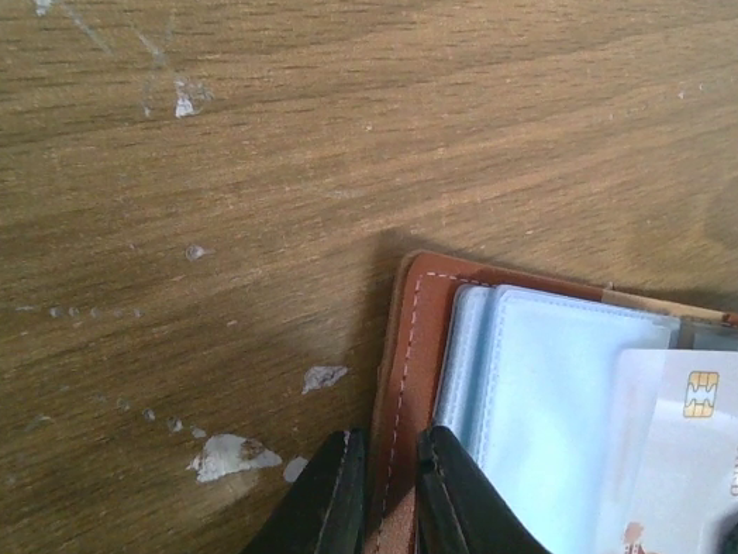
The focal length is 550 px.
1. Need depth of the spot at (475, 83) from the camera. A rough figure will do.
11 centimetres.
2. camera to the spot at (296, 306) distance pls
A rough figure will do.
Its depth is about 9 centimetres.
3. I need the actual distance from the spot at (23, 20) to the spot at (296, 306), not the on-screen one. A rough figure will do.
Estimated: 5 centimetres.
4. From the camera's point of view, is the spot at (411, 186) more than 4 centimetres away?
Yep.
